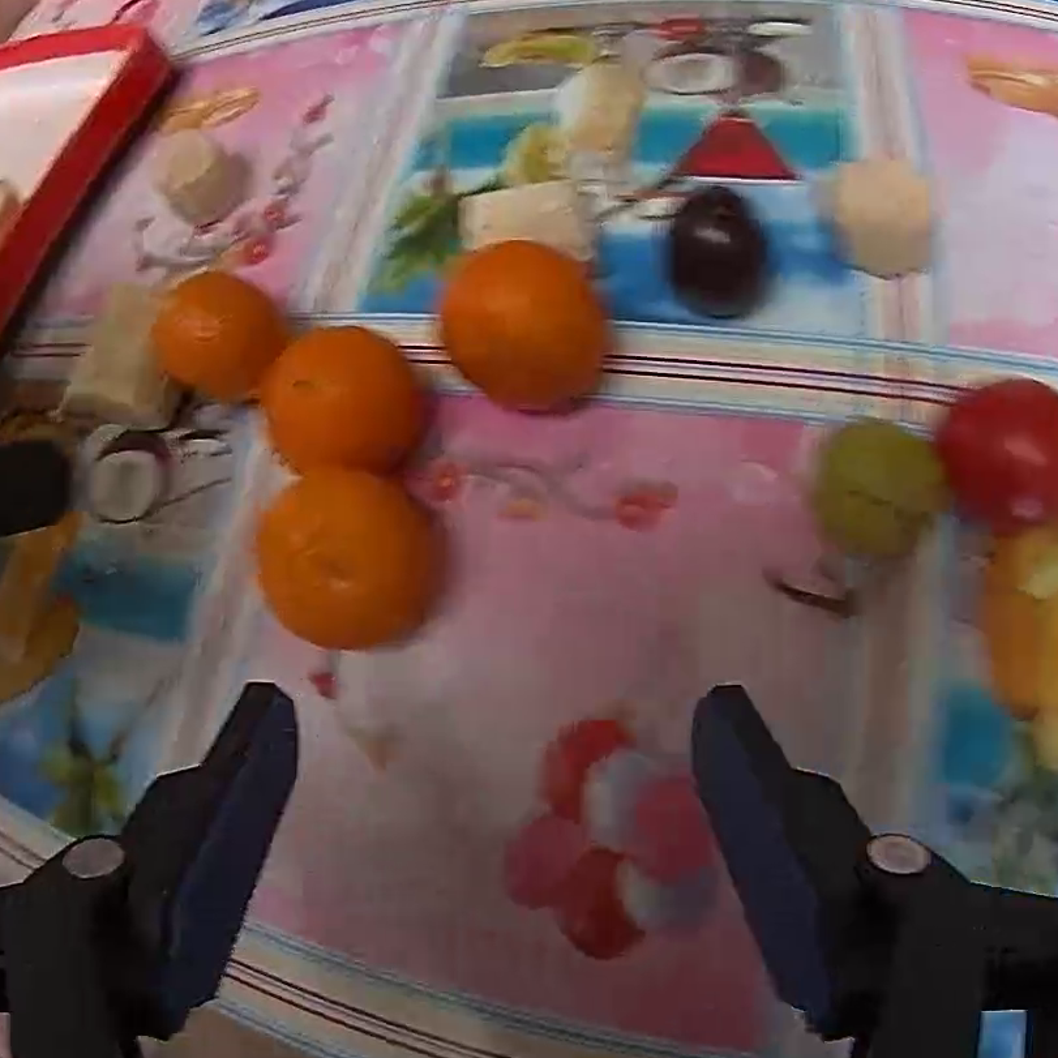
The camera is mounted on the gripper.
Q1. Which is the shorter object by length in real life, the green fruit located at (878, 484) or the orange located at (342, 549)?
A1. green fruit

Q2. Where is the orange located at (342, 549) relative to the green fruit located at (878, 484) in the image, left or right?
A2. left

